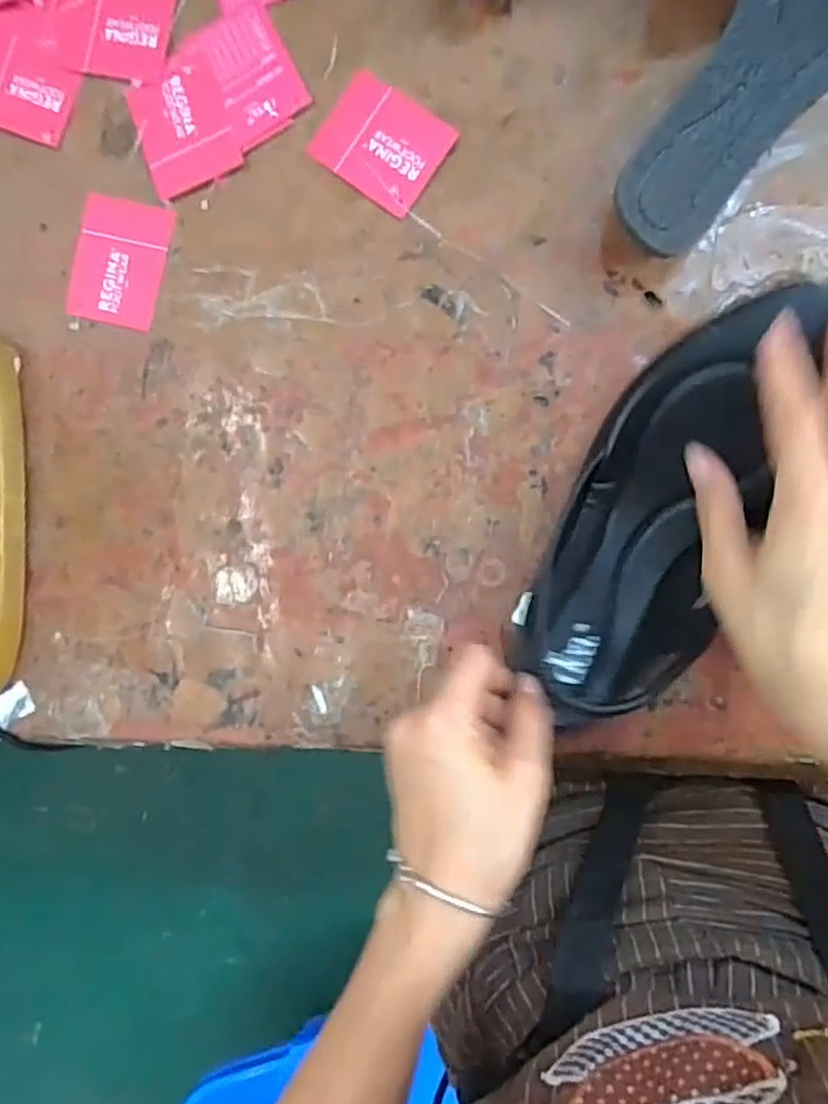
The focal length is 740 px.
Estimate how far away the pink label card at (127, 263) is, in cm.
43.5
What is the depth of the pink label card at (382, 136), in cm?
41.0
